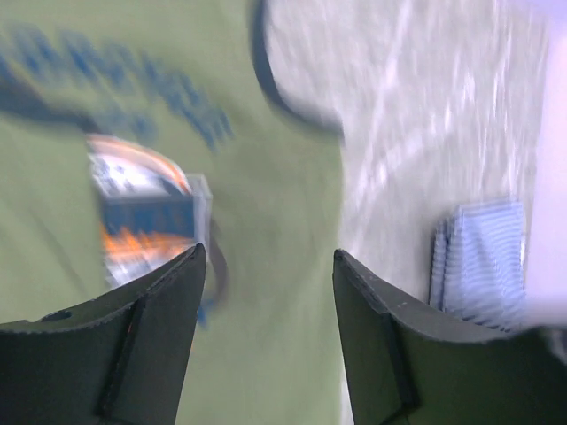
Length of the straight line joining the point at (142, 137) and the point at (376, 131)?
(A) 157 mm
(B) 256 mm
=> B
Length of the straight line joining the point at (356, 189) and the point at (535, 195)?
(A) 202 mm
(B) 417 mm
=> B
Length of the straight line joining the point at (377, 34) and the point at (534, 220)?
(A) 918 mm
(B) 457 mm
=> B
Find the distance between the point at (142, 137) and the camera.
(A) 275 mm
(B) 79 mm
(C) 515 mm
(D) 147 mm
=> A
